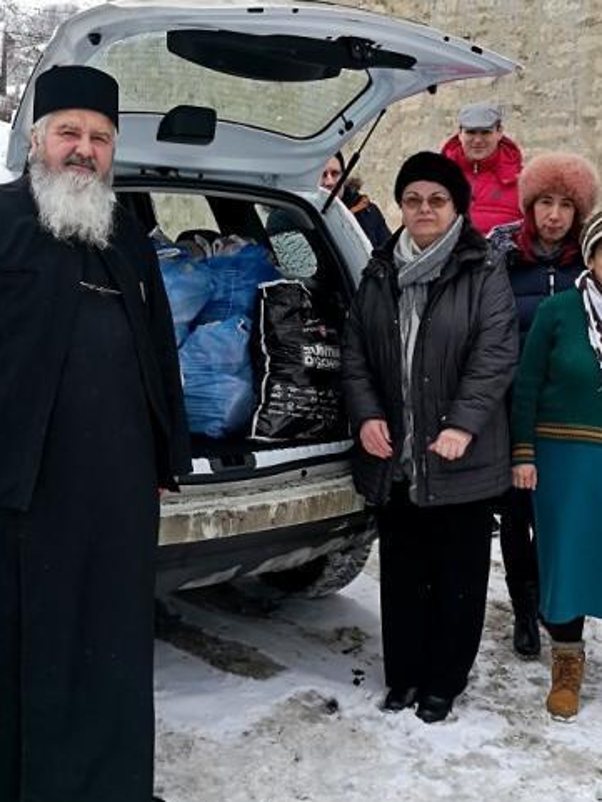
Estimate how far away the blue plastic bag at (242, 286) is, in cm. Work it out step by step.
Edge pixels: (208, 275), (281, 275)
True size: about 24.6 cm
Apparent size = 281 - 208 = 73 px
Focal length: about 1110 px
Distance from the camera = focal length * true size / apparent size = 1110 * 24.6 / 73 = 374.1 cm
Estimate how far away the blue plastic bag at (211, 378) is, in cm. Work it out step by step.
Edge pixels: (214, 320), (218, 439)
True size: about 38.0 cm
Apparent size = sqrt((218 - 214)^2 + (439 - 320)^2) = 119 px
Distance from the camera = focal length * true size / apparent size = 1110 * 38.0 / 119 = 354.5 cm
